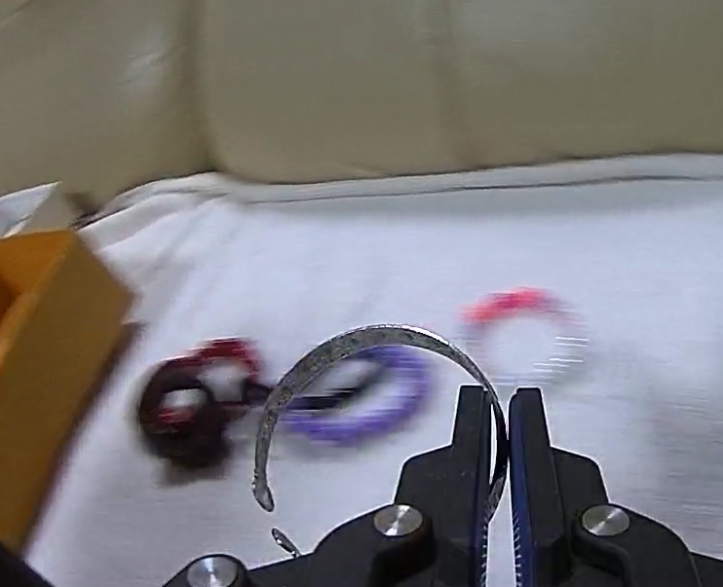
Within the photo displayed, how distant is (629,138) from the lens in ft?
0.953

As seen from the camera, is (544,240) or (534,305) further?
(544,240)

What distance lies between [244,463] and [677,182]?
0.848ft

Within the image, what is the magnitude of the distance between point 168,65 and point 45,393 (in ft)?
1.025

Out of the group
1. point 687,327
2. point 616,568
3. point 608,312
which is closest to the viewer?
point 616,568

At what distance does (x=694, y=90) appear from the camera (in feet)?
0.864

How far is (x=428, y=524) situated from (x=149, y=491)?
0.744 ft

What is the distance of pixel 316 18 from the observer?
0.369 metres

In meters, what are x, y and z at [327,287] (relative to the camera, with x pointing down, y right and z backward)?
(-0.003, -0.018, -0.325)

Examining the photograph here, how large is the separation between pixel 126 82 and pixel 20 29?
27.9 cm

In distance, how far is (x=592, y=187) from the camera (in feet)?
0.997

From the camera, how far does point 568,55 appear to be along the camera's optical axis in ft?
0.939

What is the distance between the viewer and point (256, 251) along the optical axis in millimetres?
382

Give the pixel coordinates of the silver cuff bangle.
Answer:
(363, 340)

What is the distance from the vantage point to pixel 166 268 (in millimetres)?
410

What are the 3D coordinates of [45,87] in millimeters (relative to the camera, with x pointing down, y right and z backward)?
(-208, -353, -558)

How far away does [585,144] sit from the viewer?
303 millimetres

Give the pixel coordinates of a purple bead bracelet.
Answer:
(375, 408)

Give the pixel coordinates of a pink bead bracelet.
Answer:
(531,320)

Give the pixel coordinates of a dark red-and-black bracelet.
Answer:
(190, 408)

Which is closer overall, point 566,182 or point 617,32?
point 617,32
